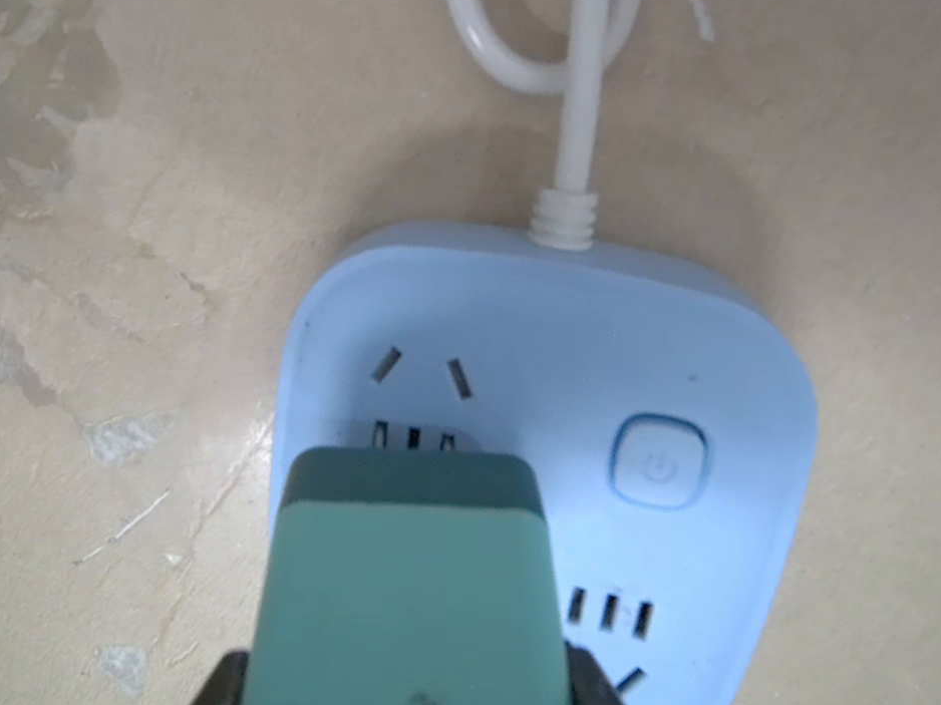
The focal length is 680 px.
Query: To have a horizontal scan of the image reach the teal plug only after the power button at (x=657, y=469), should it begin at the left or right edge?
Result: right
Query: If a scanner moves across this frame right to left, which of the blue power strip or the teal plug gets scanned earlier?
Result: the blue power strip
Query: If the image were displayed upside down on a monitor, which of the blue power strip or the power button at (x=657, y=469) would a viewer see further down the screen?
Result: the blue power strip
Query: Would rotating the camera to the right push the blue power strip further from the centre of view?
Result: no
